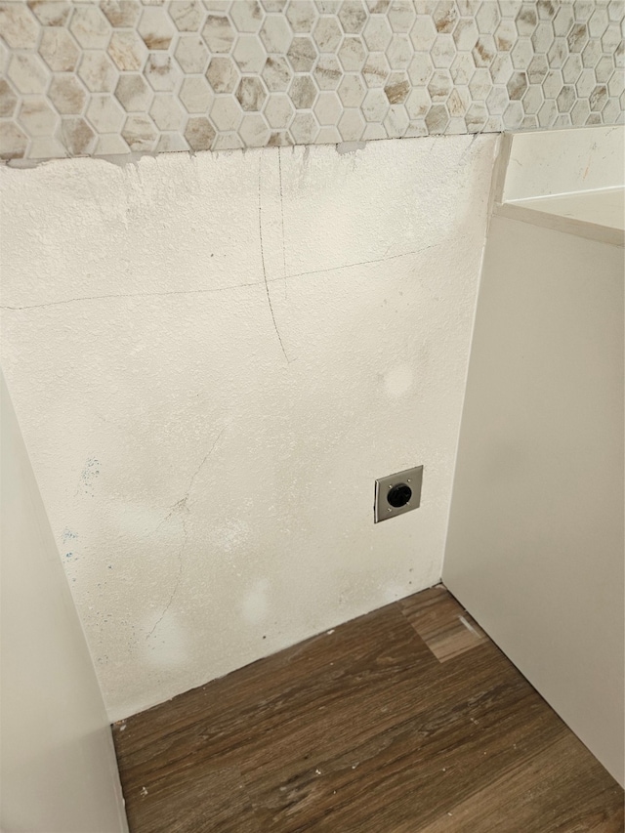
Input: What width must the gripper clear to close on the metal outlet cover plate @ (x=392, y=484)? A rough figure will do.
Output: Probably around 0.1 m.
